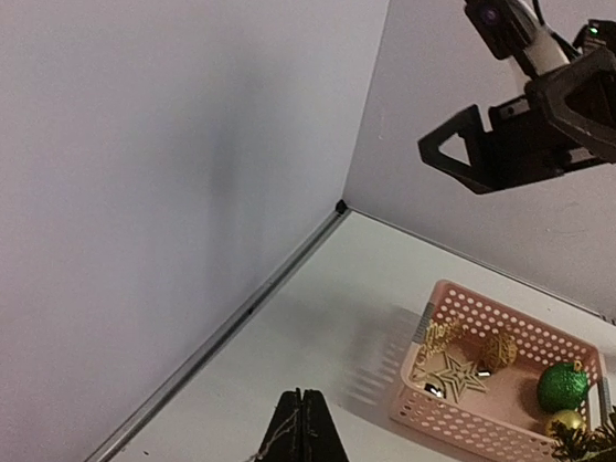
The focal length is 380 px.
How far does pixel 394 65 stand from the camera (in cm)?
66.2

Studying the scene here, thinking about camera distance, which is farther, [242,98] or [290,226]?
[290,226]

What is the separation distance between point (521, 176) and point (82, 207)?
30.7cm

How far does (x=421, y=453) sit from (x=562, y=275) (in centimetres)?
55.3

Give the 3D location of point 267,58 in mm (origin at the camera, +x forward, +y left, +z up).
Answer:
(346, 40, 172)

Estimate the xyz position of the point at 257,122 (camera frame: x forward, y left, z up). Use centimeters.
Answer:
(38.4, 5.3, 11.5)

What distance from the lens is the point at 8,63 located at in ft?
0.43

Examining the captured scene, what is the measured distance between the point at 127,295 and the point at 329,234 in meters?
0.47

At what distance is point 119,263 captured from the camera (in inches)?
10.76

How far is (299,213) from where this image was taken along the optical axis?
0.62m

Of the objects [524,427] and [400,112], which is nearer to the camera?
[524,427]

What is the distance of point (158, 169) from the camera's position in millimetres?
276

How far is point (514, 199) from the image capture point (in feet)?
2.21

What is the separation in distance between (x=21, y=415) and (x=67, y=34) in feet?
0.89

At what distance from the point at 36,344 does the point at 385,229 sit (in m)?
0.66

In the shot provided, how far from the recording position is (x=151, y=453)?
32.1 cm

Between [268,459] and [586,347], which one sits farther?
[586,347]

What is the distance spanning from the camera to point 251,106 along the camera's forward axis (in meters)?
0.36

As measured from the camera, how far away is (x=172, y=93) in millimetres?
255

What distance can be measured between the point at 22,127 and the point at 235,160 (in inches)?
9.23

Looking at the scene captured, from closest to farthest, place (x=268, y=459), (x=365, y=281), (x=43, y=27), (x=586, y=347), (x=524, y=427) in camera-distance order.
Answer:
1. (x=268, y=459)
2. (x=43, y=27)
3. (x=524, y=427)
4. (x=586, y=347)
5. (x=365, y=281)

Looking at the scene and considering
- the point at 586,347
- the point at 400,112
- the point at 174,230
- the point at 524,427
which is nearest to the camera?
the point at 174,230

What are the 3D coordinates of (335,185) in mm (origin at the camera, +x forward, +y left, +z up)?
(750, -54, 92)
